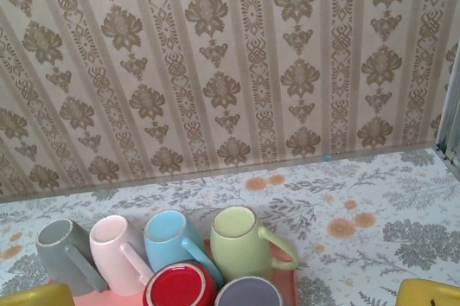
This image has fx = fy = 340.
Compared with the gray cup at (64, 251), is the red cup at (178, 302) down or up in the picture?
Down
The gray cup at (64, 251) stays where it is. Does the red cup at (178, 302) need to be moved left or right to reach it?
Left
